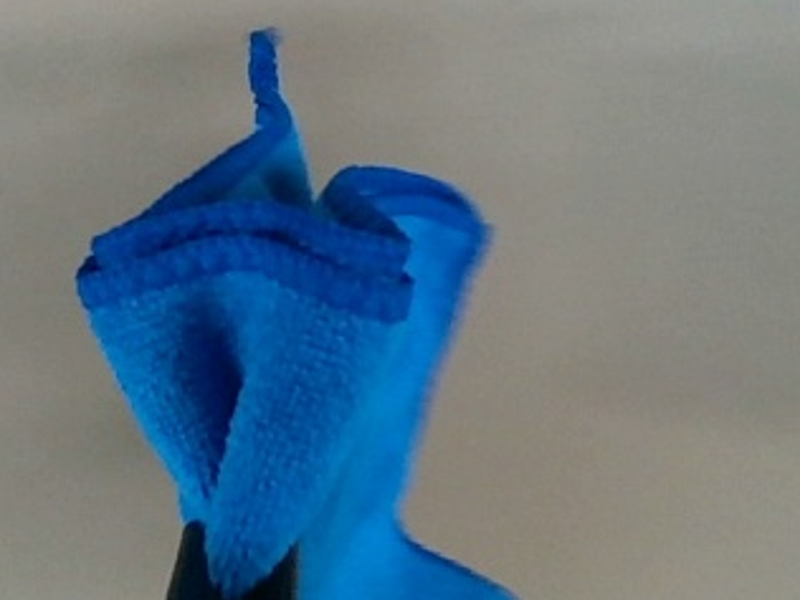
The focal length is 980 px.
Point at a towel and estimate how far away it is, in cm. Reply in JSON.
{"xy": [274, 317], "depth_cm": 14.7}
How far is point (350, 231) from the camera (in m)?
0.148
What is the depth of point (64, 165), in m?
0.447
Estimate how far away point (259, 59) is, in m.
0.412
